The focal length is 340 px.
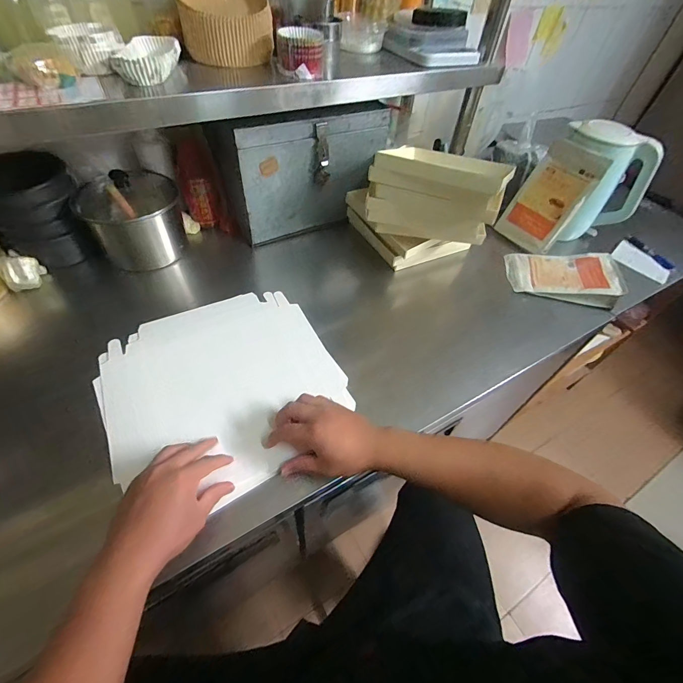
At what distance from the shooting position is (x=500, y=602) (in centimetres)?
105.1

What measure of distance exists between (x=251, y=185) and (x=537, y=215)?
66.8 cm

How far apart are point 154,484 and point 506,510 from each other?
1.302 ft

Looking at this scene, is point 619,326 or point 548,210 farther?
point 619,326

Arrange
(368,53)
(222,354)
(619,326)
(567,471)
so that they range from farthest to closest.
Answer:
(619,326)
(368,53)
(222,354)
(567,471)

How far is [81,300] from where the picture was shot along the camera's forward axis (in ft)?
2.49

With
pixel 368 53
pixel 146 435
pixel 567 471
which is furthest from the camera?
pixel 368 53

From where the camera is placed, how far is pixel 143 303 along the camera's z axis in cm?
77.9

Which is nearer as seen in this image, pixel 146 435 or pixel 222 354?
pixel 146 435

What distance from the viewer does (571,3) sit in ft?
3.44

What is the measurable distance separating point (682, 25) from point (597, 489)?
77.79 inches

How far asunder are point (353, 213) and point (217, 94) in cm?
35.1

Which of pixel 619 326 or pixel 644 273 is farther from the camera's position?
pixel 619 326

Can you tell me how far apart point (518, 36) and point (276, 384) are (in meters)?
1.25

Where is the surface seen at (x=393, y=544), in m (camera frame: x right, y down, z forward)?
(0.100, 0.390, 0.661)

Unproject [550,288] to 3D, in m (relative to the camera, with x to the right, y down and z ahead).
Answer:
(0.456, -0.115, 0.752)

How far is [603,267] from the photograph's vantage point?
758 millimetres

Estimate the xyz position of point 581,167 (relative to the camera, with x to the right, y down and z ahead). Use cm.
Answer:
(53.6, -38.7, 76.8)

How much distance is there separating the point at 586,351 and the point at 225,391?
1.24 meters

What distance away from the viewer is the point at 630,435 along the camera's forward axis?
1.48 metres

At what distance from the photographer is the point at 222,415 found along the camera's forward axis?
0.52m

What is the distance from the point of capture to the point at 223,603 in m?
0.91

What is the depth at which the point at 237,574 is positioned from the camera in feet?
3.14
